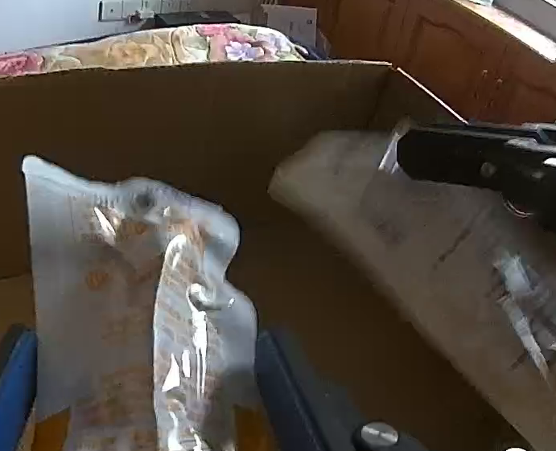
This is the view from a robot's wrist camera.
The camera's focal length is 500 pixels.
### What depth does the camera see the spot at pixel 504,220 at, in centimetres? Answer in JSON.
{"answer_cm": 17.0}

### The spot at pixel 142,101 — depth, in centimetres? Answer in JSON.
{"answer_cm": 22.6}

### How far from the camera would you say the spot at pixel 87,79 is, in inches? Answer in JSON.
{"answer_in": 8.0}

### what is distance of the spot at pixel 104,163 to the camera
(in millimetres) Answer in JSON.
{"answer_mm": 237}

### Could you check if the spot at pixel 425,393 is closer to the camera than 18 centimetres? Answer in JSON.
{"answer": false}

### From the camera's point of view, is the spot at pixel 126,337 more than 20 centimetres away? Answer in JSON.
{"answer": false}

